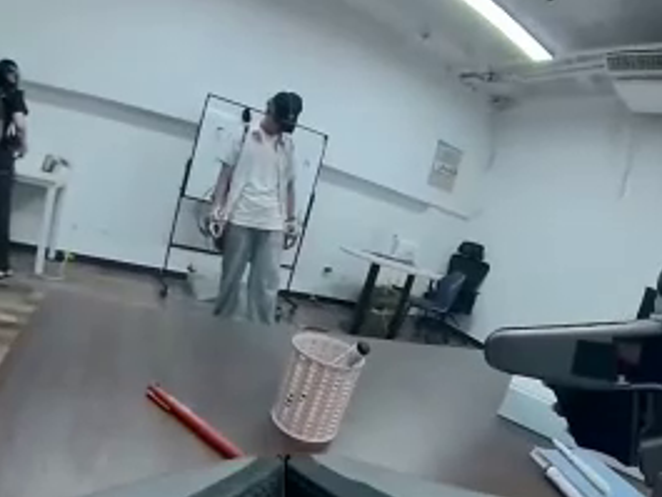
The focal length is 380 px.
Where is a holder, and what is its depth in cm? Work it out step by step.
Location: (321, 388)
Endpoints: (283, 378), (350, 398)
Span in pixels = √((350 - 283)² + (398 - 378)²) = 70 px
Actual span ≈ 7.7 cm
Depth = focal length · actual span / span in pixels = 380 · 7.7 / 70 = 41.8 cm
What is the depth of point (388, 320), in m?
3.81
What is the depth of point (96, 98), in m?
2.86
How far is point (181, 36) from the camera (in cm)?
290.9
